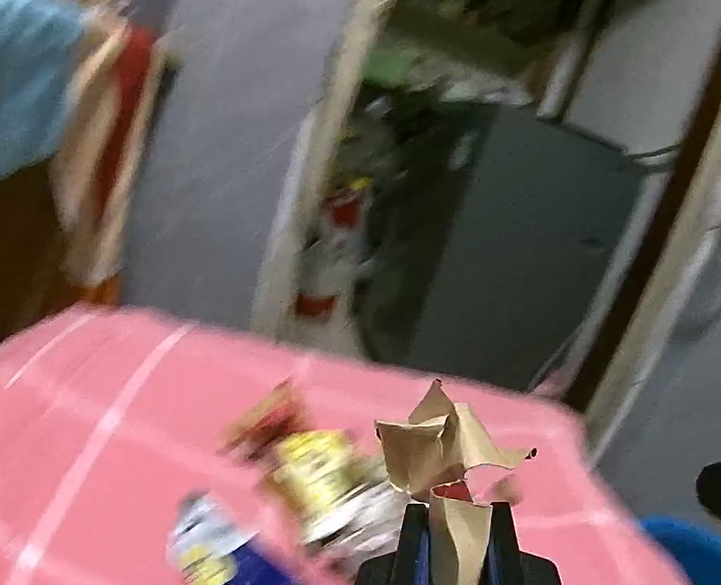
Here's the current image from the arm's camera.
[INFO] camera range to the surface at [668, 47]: 45.3 inches
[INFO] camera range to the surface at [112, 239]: 20.2 inches
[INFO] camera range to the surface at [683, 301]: 31.9 inches
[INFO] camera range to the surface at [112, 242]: 20.3 inches
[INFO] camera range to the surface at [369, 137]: 64.4 inches
